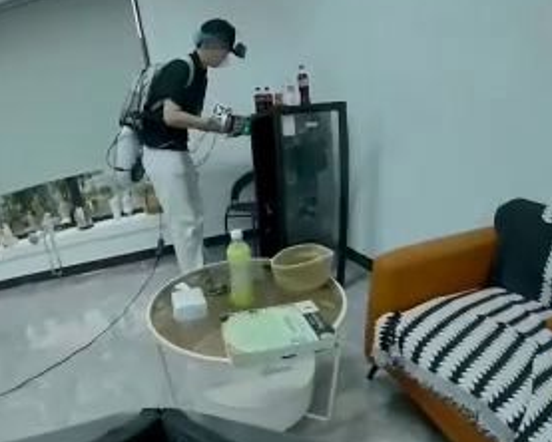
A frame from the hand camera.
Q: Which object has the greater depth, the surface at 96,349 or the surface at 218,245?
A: The surface at 218,245, it's more distant.
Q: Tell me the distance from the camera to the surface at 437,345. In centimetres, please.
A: About 80 centimeters from the camera.
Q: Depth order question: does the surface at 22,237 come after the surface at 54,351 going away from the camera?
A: yes
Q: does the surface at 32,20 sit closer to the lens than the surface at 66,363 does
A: no
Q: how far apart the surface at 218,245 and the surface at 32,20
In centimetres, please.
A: Close to 264 centimeters.
